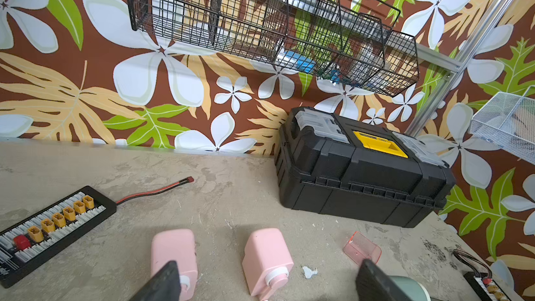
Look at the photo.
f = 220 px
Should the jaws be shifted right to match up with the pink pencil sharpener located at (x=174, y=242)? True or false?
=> False
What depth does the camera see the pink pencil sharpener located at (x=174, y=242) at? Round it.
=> 29 cm
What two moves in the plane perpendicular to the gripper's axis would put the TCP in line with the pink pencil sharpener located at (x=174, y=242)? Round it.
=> Left: 13 cm, down: 15 cm
